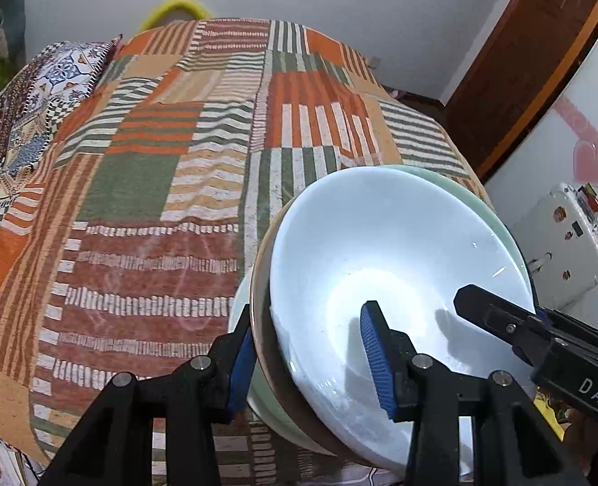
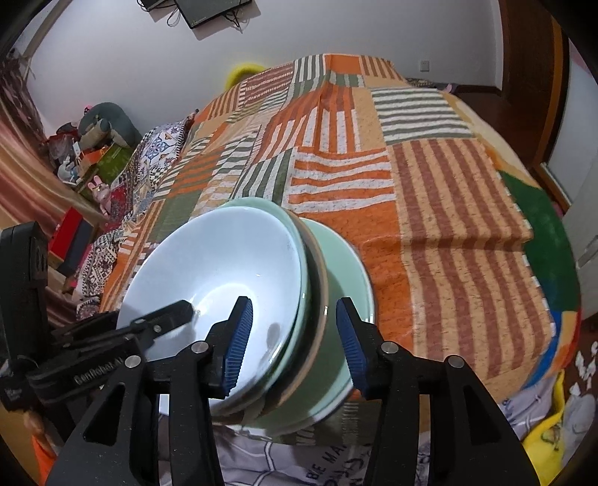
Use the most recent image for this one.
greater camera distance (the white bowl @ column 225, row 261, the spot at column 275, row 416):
the white bowl @ column 225, row 261
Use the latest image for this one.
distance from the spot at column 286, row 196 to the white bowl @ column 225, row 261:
0.12 m
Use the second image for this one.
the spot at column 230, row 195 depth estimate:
0.32 m
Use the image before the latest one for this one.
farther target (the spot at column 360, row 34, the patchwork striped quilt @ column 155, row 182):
the spot at column 360, row 34
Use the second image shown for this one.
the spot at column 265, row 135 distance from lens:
0.36 m
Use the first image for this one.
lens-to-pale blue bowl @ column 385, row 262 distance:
0.15 m
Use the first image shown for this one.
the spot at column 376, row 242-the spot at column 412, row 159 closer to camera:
the spot at column 376, row 242
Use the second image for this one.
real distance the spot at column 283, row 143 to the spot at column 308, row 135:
0.05 m
